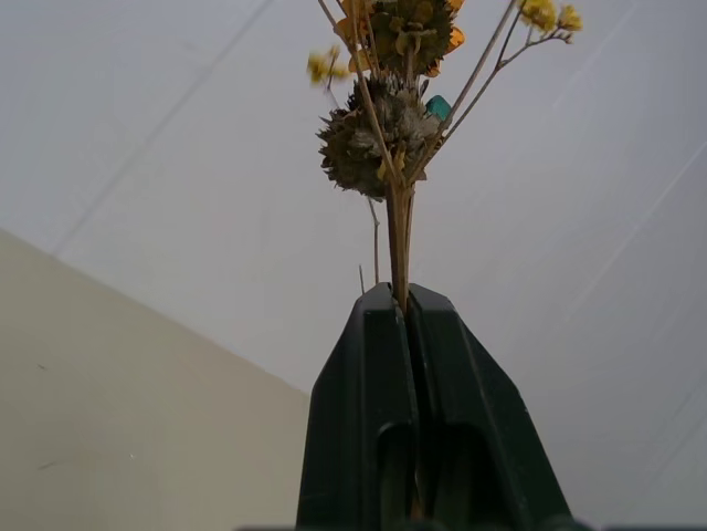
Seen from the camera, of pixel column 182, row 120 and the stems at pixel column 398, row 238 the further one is pixel column 182, row 120.
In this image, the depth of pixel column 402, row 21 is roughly 0.109 m.
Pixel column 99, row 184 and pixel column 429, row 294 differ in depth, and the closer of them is pixel column 429, row 294.
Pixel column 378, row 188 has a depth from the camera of 0.104 m.
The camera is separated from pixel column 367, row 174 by 0.102 m.
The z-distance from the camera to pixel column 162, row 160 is 0.456 m.
